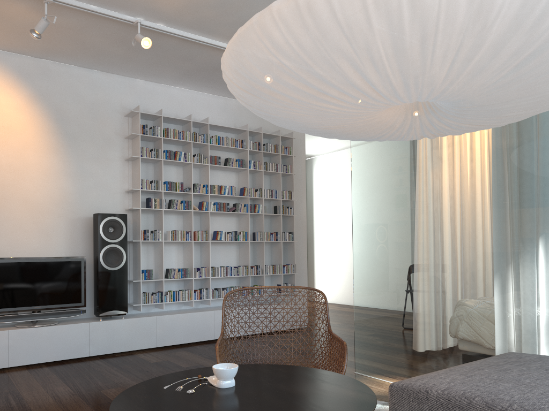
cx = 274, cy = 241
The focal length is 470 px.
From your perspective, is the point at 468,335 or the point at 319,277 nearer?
the point at 468,335

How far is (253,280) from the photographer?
228 inches

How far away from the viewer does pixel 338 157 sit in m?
8.53

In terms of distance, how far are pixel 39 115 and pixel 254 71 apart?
3619 millimetres

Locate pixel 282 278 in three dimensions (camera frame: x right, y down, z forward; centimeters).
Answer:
(9, 46, 575)

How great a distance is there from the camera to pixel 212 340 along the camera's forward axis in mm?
5099

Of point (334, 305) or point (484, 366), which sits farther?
point (334, 305)

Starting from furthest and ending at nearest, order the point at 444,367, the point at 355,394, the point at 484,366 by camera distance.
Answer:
the point at 444,367 > the point at 484,366 > the point at 355,394

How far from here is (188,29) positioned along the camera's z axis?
3906 mm

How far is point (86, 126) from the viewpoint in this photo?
4.67 m

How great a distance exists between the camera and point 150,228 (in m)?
5.03

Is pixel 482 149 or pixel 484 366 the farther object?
pixel 482 149

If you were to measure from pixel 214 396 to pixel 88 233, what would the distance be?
356 cm

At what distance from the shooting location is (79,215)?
15.1ft

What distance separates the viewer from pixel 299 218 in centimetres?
623

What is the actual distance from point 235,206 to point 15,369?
270 cm

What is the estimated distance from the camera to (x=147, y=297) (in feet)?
15.7

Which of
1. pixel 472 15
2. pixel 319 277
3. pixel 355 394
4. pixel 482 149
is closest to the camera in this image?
pixel 472 15

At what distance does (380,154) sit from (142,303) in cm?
276

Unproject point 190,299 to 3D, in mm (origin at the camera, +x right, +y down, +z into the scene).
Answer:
(-898, 622, 5043)

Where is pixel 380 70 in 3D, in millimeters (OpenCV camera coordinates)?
(311, -502, 1393)

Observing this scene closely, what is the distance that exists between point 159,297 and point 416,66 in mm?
3978

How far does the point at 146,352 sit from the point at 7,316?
48.6 inches
